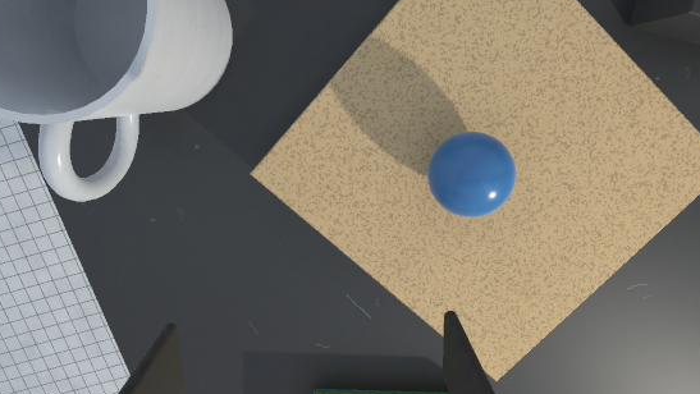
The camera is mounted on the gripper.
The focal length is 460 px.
(1) Depth reading at point [383, 297] (cm)? Round it.
Solution: 28
(2) camera to the box located at [522, 94] distance pls
I need it in cm. Round it.
Solution: 23
(3) Which is closer to the camera if you compare point [567, 78] and the ball located at [471, 174]?
Solution: ball located at [471, 174]
(4) How far does the camera sit from the mug located at [82, 53] (cm)? Round it.
Solution: 24
